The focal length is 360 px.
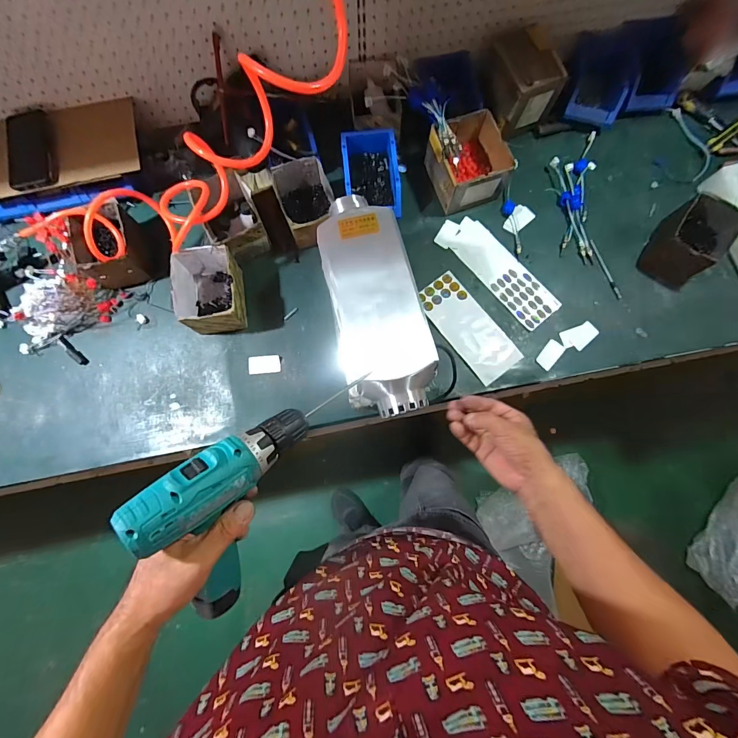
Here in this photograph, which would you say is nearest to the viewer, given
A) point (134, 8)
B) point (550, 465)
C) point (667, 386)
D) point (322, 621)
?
point (322, 621)

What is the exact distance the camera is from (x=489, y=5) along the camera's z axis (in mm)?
722

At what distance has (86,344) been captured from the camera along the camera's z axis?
0.766 m

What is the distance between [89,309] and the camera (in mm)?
764

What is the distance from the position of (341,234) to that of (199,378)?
1.388 ft

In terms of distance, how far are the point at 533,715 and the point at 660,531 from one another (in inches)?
68.81

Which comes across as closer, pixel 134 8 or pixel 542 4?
pixel 134 8

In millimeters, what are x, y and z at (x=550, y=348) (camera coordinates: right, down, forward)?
(384, -44, 767)

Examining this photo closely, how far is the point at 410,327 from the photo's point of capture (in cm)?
56.6

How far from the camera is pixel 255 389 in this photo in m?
0.749

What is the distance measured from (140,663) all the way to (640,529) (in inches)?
71.89

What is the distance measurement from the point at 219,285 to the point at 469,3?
0.753 meters

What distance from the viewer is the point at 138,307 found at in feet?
2.555

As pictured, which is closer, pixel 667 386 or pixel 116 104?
pixel 116 104

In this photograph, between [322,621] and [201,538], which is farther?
[201,538]

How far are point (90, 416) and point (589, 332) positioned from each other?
41.28 inches

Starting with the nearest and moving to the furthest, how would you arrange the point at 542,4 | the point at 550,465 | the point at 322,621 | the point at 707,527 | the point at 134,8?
1. the point at 322,621
2. the point at 550,465
3. the point at 134,8
4. the point at 542,4
5. the point at 707,527

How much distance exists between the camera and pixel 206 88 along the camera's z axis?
78.8 cm

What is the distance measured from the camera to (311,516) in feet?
4.595

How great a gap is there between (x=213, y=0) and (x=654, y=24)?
2.987 ft

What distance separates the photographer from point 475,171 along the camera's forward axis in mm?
818

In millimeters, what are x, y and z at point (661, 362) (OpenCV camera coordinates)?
(1113, -25, 1381)

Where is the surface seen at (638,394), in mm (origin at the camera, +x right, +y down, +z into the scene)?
(1156, 111, 1554)
